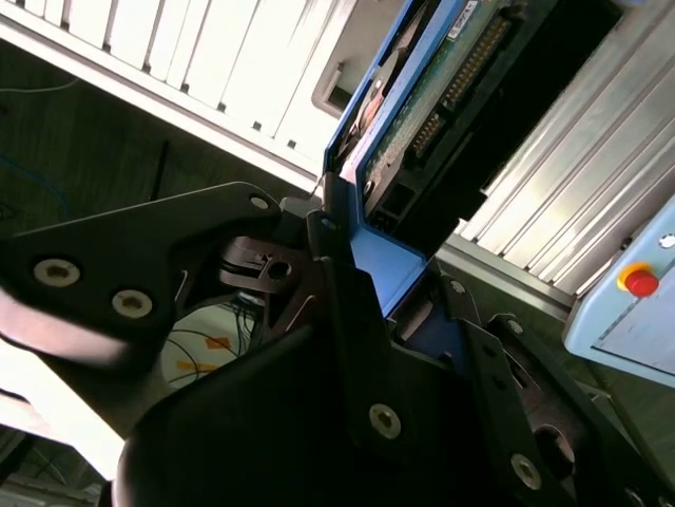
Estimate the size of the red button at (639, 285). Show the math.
Actual span: about 2.9 cm
Opposite edges: (632, 293), (652, 273)
Span in pixels = sqrt((652 - 632)^2 + (293 - 273)^2) = 28 px
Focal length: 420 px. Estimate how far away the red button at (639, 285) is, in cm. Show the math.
Depth = focal length * actual span / span in pixels = 420 * 2.9 / 28 = 43.5 cm
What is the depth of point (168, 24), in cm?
38.7
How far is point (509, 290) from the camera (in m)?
0.526
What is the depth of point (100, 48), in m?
0.402
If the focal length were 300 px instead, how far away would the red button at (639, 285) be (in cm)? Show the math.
Depth = focal length * actual span / span in pixels = 300 * 2.9 / 28 = 31.1 cm
